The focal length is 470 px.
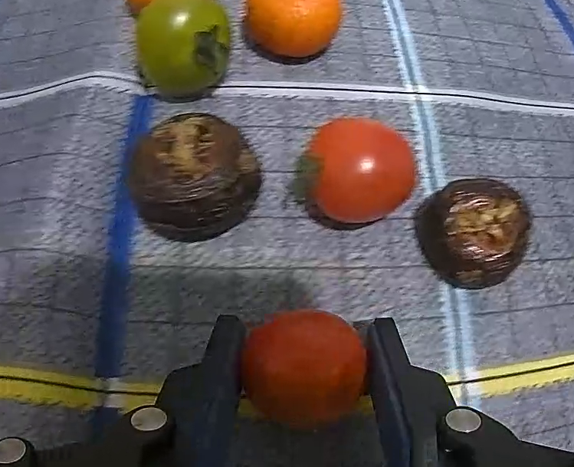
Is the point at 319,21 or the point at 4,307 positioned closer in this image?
the point at 4,307

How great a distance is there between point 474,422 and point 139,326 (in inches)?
3.71

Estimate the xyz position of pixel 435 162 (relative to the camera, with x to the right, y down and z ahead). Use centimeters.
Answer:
(5.3, -2.5, 16.1)

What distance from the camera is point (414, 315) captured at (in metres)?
0.14

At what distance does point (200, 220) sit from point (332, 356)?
53mm

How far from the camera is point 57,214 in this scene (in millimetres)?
134

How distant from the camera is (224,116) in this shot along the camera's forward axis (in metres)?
0.16

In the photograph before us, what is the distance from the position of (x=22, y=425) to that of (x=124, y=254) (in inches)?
2.39

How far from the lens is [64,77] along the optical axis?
16.3 cm

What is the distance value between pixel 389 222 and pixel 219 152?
0.06 m

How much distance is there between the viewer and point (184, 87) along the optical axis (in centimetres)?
15.3

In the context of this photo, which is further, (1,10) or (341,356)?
(1,10)

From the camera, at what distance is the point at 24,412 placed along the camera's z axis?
0.347ft

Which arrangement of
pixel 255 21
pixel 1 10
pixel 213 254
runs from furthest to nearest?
pixel 1 10 → pixel 255 21 → pixel 213 254

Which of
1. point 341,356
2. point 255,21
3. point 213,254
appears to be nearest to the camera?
point 341,356

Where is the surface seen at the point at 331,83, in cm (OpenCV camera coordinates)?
(1.7, -5.7, 17.3)

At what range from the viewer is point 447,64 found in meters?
0.18

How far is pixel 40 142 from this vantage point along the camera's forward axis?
0.15 m

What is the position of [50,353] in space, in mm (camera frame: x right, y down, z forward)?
(-65, 34, 115)

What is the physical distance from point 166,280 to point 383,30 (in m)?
0.14

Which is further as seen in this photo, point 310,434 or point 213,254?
point 213,254

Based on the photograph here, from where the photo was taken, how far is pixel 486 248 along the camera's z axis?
12.8 cm

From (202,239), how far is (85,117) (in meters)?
0.06
